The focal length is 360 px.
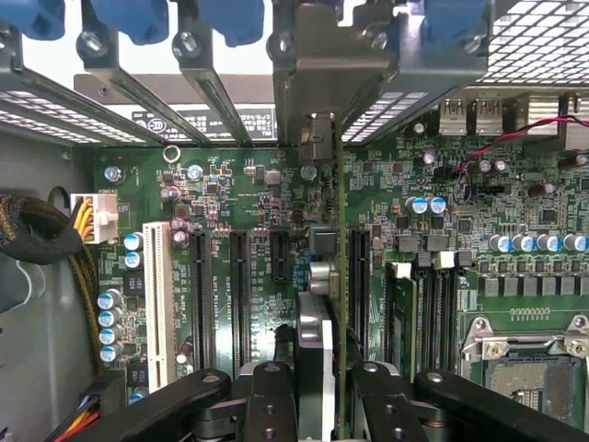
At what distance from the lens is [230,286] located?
18.9 centimetres

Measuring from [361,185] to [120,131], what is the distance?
115mm

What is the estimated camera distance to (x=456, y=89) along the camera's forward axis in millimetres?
91

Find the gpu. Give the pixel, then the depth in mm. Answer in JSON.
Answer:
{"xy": [313, 350], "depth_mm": 110}

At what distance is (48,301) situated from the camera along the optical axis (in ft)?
0.523

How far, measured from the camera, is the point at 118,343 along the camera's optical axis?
18.7cm

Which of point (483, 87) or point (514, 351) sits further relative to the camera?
point (514, 351)

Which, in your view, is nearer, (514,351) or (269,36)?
(269,36)

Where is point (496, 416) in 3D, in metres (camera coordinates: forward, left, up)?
(0.081, -0.046, -0.043)

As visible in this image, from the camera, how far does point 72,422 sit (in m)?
0.157

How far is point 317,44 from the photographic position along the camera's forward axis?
0.258ft

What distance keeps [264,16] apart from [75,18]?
3.8 centimetres

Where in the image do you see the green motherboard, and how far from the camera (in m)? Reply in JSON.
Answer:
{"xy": [249, 197], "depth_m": 0.187}

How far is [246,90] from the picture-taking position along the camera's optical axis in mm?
98

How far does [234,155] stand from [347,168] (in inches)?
2.31

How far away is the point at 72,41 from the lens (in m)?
0.075

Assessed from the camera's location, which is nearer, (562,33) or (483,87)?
(562,33)

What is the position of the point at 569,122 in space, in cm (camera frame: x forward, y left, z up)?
(16.0, -12.3, 4.6)

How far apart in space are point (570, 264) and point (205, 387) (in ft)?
0.658
